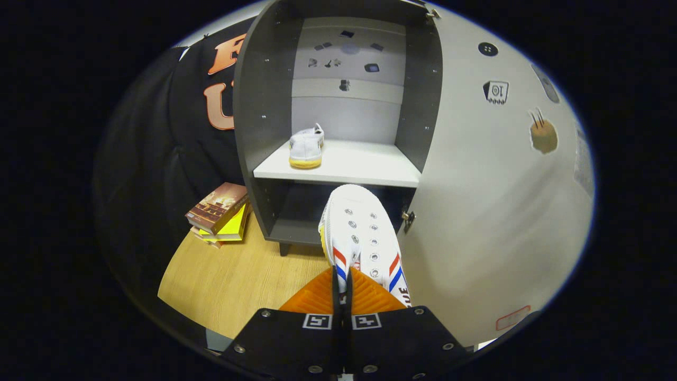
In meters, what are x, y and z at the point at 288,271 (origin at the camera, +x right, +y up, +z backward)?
(-0.149, -0.233, -0.417)

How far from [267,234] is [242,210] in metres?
0.22

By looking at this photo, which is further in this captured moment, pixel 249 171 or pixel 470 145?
pixel 249 171

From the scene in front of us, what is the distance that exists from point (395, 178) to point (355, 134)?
0.921 ft

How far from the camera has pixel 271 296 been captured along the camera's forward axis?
0.34m

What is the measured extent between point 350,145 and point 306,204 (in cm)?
23.4

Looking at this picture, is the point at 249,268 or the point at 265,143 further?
the point at 249,268

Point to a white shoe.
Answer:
(357,230)

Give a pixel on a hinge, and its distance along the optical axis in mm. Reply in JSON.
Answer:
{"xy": [408, 218], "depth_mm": 345}

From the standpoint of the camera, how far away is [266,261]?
1.426 ft

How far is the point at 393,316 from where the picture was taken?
64mm

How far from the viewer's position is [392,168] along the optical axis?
0.35m

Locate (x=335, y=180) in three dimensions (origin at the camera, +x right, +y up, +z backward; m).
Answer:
(-0.014, 0.035, -0.306)

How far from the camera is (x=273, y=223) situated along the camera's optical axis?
0.41 metres

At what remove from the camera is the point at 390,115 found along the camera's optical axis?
0.47 meters

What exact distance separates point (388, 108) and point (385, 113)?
0.02 m

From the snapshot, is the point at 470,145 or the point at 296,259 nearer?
the point at 470,145

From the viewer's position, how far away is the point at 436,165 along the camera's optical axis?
24.2cm

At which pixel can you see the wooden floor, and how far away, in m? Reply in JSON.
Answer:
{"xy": [238, 280], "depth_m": 0.358}

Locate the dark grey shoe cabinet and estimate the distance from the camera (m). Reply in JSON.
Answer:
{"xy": [264, 106], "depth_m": 0.282}

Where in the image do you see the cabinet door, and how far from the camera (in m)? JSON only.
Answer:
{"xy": [492, 211], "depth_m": 0.126}

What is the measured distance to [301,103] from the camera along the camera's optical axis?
1.459 ft
